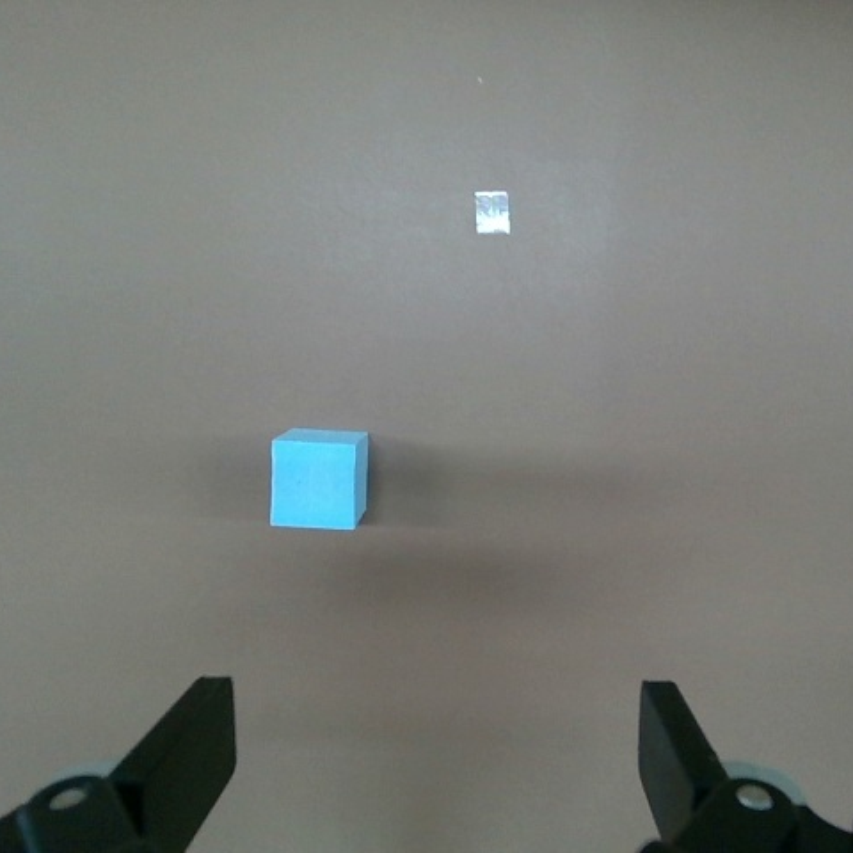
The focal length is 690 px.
gripper line to the blue block at pixel <318, 480>, vertical (wrist cam)	0.3 centimetres up.
the blue block at pixel <318, 480> sideways correction	10.4 centimetres left.
TCP to the blue block at pixel <318, 480> along tool axis	31.3 centimetres.
